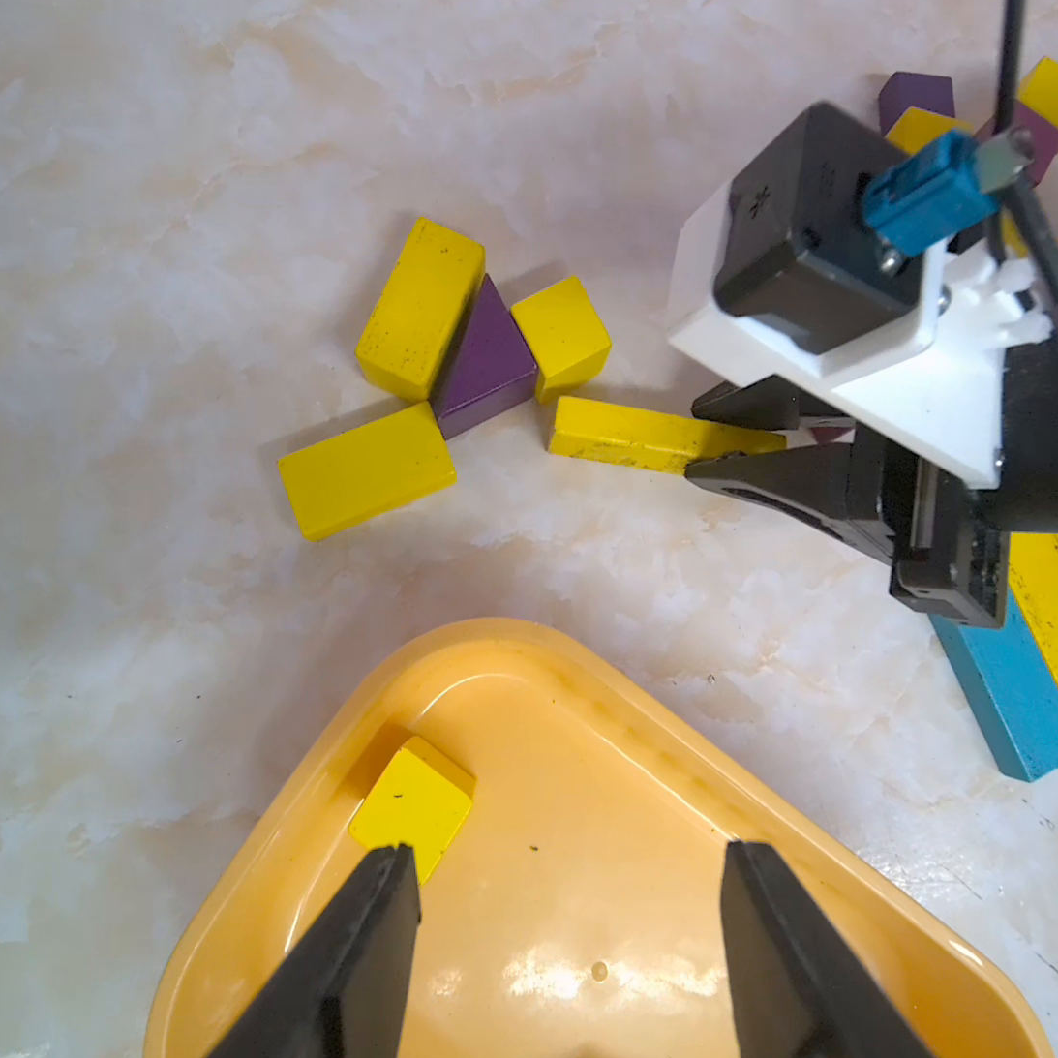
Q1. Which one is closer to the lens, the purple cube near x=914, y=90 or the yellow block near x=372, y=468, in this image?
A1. The closer one is the yellow block.

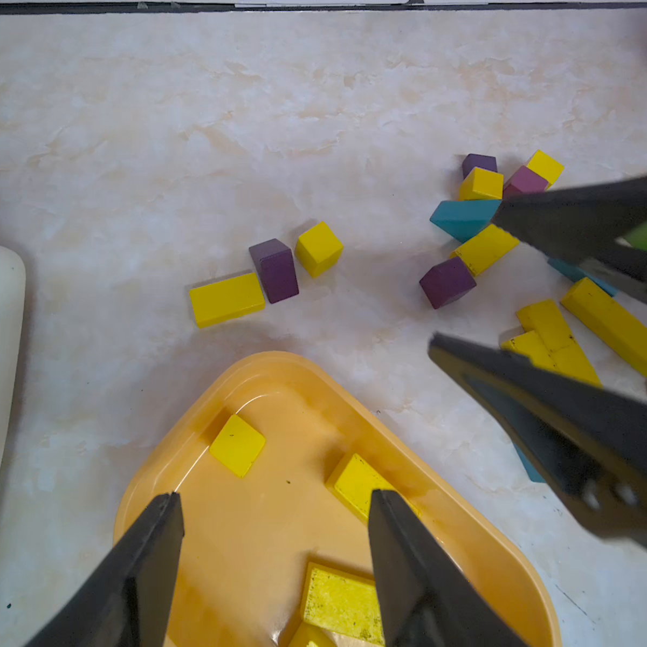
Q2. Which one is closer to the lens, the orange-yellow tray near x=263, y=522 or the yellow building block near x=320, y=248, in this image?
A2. The closer one is the orange-yellow tray.

